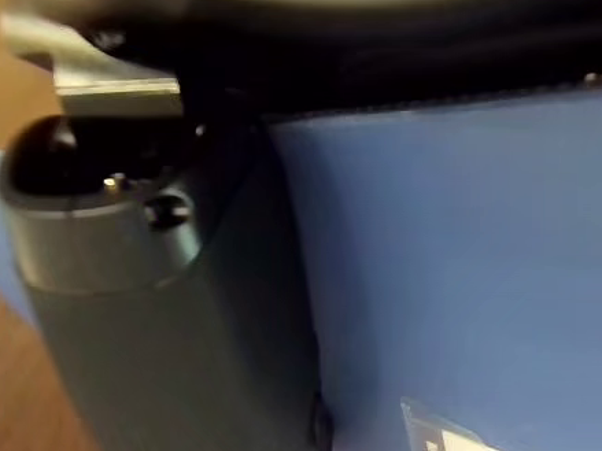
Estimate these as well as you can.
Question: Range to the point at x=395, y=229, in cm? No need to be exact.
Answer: 7 cm

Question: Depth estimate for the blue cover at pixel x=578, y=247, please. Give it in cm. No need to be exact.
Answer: 6 cm

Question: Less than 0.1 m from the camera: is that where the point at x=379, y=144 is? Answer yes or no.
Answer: yes

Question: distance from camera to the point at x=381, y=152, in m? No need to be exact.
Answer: 0.06 m

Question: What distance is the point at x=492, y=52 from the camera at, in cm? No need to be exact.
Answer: 5 cm

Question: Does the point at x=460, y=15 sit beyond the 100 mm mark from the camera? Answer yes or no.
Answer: no

